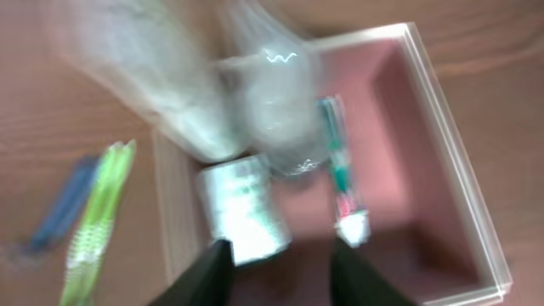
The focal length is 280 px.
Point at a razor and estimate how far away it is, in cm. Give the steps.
Position in the image: (59, 212)
Opposite edges: (39, 252), (97, 158)
Apparent size = √((97 - 39)² + (252 - 158)²) = 110 px
Actual size ≈ 10.8 cm
Depth = focal length · actual size / apparent size = 280 · 10.8 / 110 = 27.5 cm
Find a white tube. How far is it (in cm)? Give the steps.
Position in the image: (242, 208)
Opposite edges: (227, 162), (258, 260)
Apparent size = √((258 - 227)² + (260 - 162)²) = 103 px
Actual size ≈ 8.8 cm
Depth = focal length · actual size / apparent size = 280 · 8.8 / 103 = 23.9 cm
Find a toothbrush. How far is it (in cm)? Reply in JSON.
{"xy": [97, 225], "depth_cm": 28.0}
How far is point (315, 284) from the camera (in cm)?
25.3
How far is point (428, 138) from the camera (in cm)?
21.4
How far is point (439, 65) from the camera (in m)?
0.299
